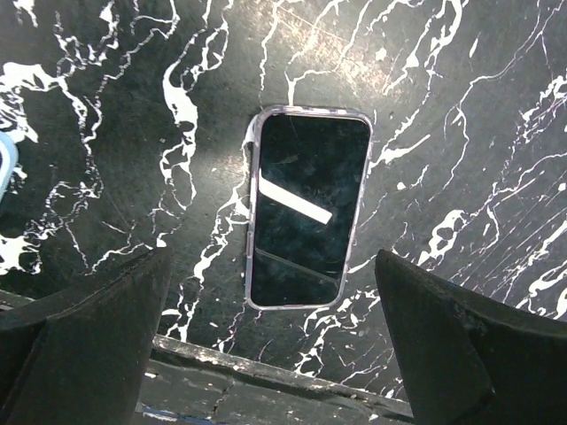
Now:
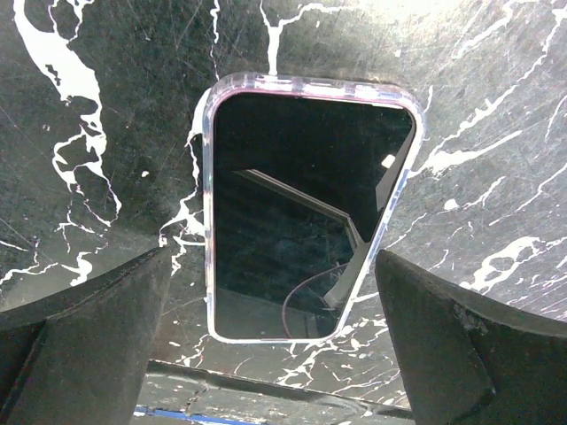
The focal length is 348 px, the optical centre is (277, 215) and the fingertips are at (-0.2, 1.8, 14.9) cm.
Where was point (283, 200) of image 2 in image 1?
[298, 182]
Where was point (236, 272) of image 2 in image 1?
[268, 240]
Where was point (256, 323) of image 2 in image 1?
[280, 289]
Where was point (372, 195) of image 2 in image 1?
[350, 176]
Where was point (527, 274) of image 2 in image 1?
[465, 242]
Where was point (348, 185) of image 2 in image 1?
[336, 170]
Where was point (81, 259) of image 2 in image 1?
[159, 239]
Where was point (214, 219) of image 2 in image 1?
[256, 196]
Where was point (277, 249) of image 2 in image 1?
[295, 220]
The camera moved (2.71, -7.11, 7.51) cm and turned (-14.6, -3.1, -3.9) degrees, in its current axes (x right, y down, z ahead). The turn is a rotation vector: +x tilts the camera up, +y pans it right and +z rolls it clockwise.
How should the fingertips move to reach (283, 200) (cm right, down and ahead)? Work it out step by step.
Match in image 1: (298, 182)
Lens distortion: small
Corrected for the turn = (298, 182) rotated by (14.6, 3.1, 3.9) degrees = (324, 90)
Shift in y = 90 - 200 = -110 px
Pixels from centre = 90 - 215 = -125 px
Depth = (focal length × move down - pixels from centre × move ahead) / shift = (348 × (-7.11) - (-125) × 7.51) / (-110) = (-2474.28 - (-938.75)) / (-110) = -1535.53 / (-110) = 14.0 cm
Right of the camera = (x - centre x) × depth / focal length = (283 - 277) × 14.0 / 348 = 0.2 cm
Down from the camera = (y - centre y) × depth / focal length = (200 - 215) × 14.0 / 348 = -0.6 cm
Offset = (right, down, depth) - fingertips = (0.2, -0.6, 14.0) - (-0.2, 1.8, 14.9) = (0.4, -2.4, -0.9) cm
Would closing now pinch that exact spot? no
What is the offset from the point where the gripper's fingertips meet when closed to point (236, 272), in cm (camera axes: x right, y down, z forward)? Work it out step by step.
Match in image 1: (268, 240)
Lens distortion: small
Corrected for the turn = (268, 240) rotated by (14.6, 3.1, 3.9) degrees = (288, 151)
Shift in y = 151 - 272 = -121 px
Pixels from centre = 151 - 215 = -64 px
Depth = (focal length × move down - pixels from centre × move ahead) / shift = (348 × (-7.11) - (-64) × 7.51) / (-121) = (-2474.28 - (-480.64)) / (-121) = -1993.64 / (-121) = 16.5 cm
Right of the camera = (x - centre x) × depth / focal length = (236 - 277) × 16.5 / 348 = -1.9 cm
Down from the camera = (y - centre y) × depth / focal length = (272 - 215) × 16.5 / 348 = 2.7 cm
Offset = (right, down, depth) - fingertips = (-1.9, 2.7, 16.5) - (-0.2, 1.8, 14.9) = (-1.7, 0.9, 1.6) cm
Would closing now pinch that exact spot? maybe
